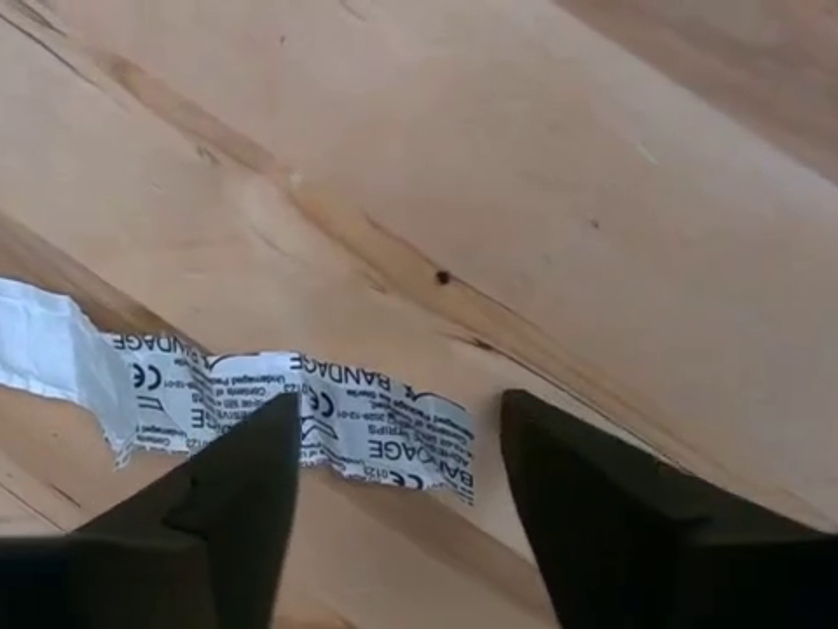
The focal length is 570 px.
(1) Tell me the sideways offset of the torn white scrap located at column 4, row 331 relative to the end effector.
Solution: 4 inches to the left
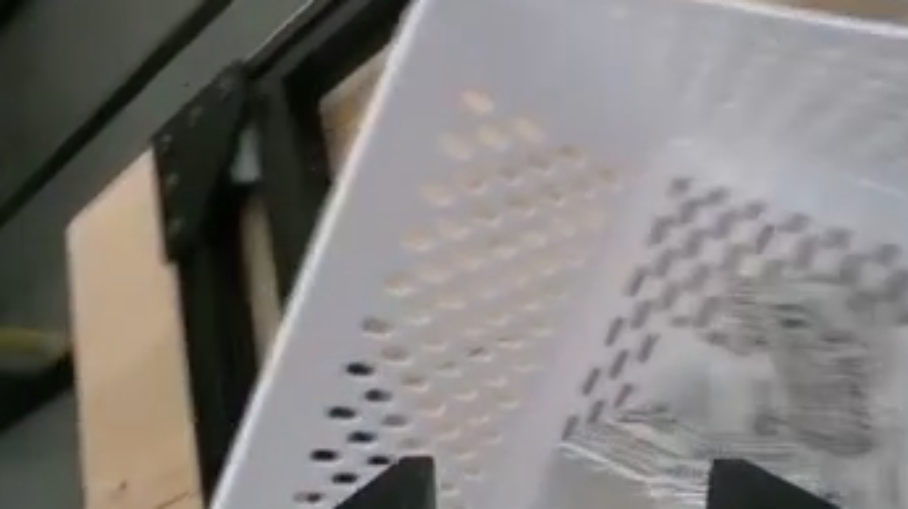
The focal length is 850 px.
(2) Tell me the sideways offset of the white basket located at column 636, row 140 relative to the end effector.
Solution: 1 inch to the right
